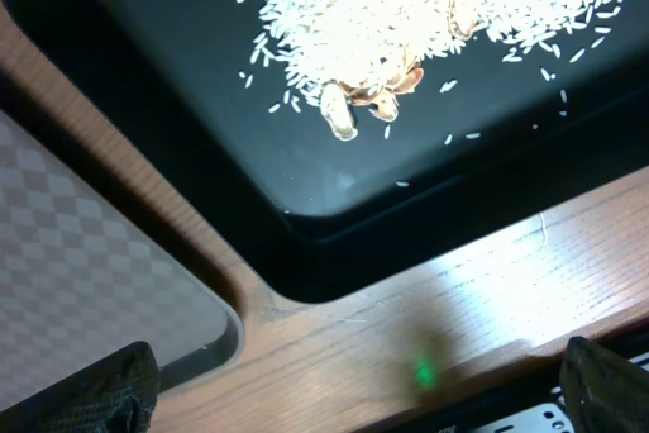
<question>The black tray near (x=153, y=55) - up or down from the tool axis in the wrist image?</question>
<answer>up</answer>
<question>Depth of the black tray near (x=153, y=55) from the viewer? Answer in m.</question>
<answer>approx. 0.179 m</answer>
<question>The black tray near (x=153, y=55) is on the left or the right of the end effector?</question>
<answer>left</answer>
